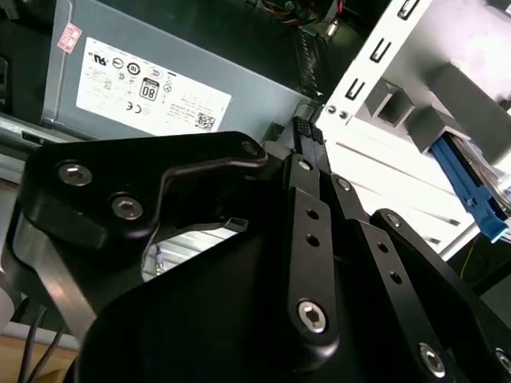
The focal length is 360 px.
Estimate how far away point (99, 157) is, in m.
0.080
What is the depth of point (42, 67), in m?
0.275
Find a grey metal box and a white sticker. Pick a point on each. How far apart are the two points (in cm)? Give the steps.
Grey metal box: pixel (194, 31), depth ~ 19.8 cm
White sticker: pixel (125, 89), depth ~ 19.5 cm
Offset across the image ~ 4.9 cm
Depth offset = 19.8 - 19.5 = 0.3 cm
Total distance = sqrt(offset across the image**2 + depth offset**2) = sqrt(4.9**2 + 0.3**2) = 4.9 cm
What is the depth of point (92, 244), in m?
0.067
